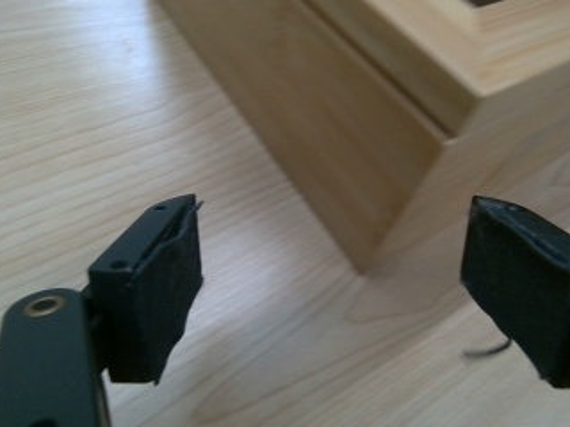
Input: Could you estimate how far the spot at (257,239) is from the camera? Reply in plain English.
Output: The picture puts the spot at (257,239) at a depth of 15.1 cm.
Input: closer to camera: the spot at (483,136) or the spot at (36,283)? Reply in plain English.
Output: Comparing the spot at (483,136) with the spot at (36,283), the nearer to the camera is the spot at (483,136).
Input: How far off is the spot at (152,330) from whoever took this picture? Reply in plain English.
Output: The range from the camera to the spot at (152,330) is 7.1 cm.
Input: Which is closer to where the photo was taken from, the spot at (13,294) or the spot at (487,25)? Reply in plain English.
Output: In the depth comparison of the spot at (13,294) and the spot at (487,25), the closer one is the spot at (487,25).
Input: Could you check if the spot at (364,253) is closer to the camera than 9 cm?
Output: No
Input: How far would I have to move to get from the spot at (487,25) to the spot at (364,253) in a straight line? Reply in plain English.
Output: A straight line from the spot at (487,25) to the spot at (364,253) would be 7.8 cm long.
